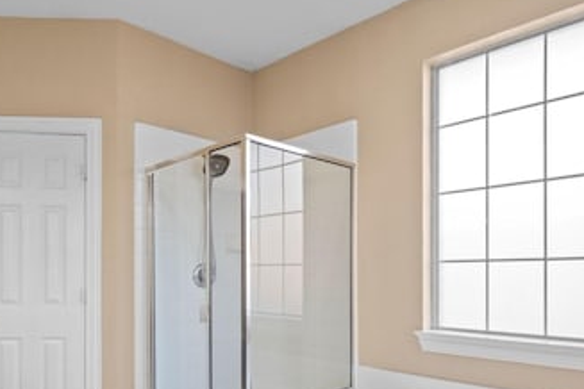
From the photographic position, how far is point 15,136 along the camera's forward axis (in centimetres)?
295

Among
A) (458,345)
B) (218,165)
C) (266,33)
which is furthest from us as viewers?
(266,33)

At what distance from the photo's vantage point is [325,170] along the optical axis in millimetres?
2769

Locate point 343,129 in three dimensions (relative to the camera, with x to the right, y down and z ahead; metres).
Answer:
(0.31, -0.35, 2.87)

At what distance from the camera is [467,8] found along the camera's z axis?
240 centimetres

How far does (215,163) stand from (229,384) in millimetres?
1145

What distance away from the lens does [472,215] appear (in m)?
2.34

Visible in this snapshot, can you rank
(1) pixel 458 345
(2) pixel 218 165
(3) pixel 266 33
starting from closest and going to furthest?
(1) pixel 458 345 → (2) pixel 218 165 → (3) pixel 266 33

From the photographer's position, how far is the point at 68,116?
9.81 ft

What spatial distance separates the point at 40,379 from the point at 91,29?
6.48 feet

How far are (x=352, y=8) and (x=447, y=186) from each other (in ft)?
3.61

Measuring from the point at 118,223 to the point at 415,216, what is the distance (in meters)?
1.68

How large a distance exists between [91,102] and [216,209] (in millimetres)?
1001

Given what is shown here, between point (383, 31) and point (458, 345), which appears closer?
point (458, 345)

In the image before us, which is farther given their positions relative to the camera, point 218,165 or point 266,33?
point 266,33

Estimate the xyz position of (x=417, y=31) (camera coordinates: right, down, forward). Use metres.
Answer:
(0.66, -0.81, 2.60)

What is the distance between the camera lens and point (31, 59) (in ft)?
9.97

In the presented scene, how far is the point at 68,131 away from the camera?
295cm

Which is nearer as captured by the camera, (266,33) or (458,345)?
(458,345)

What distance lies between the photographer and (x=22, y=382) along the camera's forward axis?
275 cm

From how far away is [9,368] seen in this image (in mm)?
2763

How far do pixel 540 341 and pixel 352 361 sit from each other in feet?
3.46

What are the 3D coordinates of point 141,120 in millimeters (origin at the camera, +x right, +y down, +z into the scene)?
(-855, -403, 3087)
